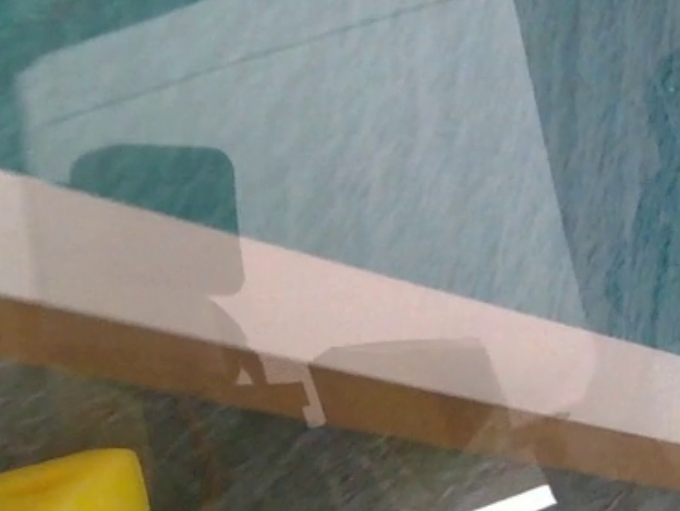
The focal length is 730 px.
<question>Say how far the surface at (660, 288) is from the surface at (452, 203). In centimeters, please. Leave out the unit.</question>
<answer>4.5</answer>
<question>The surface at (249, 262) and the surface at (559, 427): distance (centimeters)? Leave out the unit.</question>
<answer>6.2</answer>
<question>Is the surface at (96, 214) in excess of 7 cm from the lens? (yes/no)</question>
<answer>Yes.</answer>
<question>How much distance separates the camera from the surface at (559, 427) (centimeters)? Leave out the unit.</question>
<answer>12.7</answer>
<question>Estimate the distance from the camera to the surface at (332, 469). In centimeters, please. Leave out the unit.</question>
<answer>11.8</answer>
